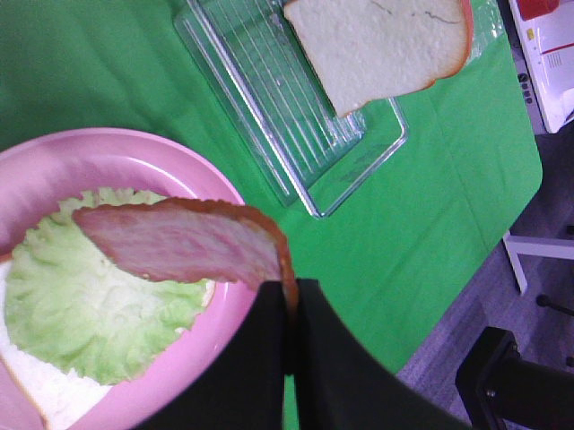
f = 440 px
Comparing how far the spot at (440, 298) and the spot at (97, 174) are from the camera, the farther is the spot at (440, 298).
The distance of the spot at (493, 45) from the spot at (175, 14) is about 434 millimeters.
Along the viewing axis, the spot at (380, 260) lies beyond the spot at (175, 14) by 128 millimeters.
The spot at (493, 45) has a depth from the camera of 575 millimeters.
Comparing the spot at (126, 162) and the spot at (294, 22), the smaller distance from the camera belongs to the spot at (126, 162).
